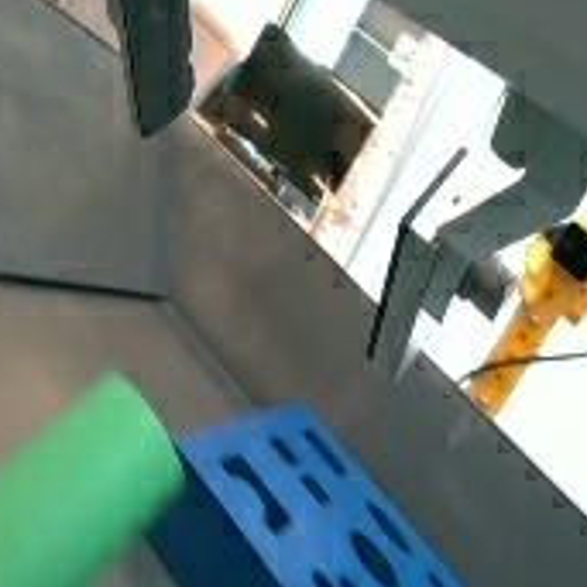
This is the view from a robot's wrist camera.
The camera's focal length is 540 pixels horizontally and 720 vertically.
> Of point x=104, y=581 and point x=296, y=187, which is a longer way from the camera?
point x=296, y=187
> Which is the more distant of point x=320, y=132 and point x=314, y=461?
point x=320, y=132
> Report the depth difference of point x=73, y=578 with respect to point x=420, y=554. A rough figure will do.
-12 inches
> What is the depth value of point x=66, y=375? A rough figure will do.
15 inches
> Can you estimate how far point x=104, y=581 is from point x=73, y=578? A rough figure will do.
6 inches
